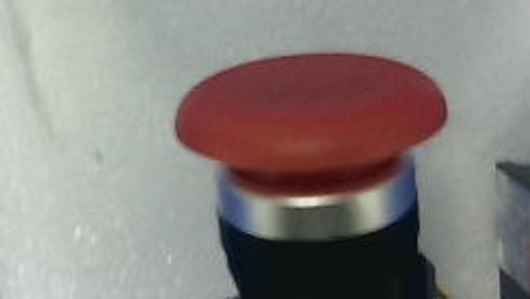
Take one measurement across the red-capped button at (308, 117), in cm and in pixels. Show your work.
Actual size ~ 4.0 cm
Edge pixels: (178, 134), (445, 100)
Size in the image = sqrt((445 - 178)**2 + (134 - 100)**2) = 269 px
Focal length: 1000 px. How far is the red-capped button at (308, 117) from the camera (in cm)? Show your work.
Distance from the camera = focal length * actual size / size in the image = 1000 * 4.0 / 269 = 14.9 cm
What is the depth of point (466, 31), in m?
0.217
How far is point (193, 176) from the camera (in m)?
0.223
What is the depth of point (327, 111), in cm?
14.2
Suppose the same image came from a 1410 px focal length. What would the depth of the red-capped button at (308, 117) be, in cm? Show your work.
Distance from the camera = focal length * actual size / size in the image = 1410 * 4.0 / 269 = 21.0 cm
